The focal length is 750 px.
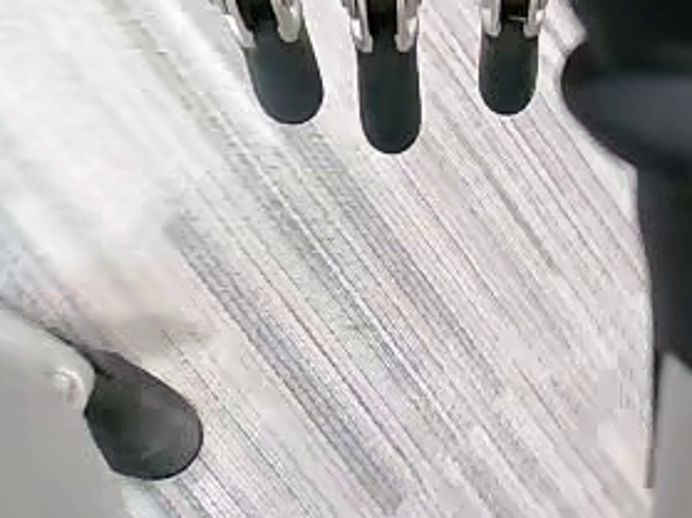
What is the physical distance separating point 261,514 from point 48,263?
0.788 ft

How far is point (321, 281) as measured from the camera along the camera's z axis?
2.023 feet

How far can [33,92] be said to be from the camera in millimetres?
564

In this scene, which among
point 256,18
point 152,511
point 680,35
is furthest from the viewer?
point 152,511

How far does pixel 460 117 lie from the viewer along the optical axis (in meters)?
0.678

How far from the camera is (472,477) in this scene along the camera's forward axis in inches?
25.23

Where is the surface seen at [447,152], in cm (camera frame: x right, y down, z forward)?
(9.3, -9.8, 66.9)

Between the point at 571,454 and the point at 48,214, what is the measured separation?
1.586 ft

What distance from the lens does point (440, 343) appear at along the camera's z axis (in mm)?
645

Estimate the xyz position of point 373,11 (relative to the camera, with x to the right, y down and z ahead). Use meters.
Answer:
(0.006, -0.050, 0.149)

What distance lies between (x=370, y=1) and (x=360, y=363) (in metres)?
0.493

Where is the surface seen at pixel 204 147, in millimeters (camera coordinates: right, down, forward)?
(-109, -88, 598)

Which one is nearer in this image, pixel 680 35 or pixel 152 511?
pixel 680 35

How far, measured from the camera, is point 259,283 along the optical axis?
60.0cm

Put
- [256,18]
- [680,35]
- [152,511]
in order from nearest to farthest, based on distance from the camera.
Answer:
1. [680,35]
2. [256,18]
3. [152,511]

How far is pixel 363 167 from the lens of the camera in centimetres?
64.1

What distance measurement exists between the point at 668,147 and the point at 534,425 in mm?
646

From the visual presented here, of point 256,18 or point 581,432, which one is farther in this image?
point 581,432

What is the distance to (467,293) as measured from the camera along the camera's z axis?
65.9cm

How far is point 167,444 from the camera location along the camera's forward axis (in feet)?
1.785

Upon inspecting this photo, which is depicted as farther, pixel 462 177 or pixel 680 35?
pixel 462 177

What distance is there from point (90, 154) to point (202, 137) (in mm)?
81

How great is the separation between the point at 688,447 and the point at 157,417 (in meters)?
0.500
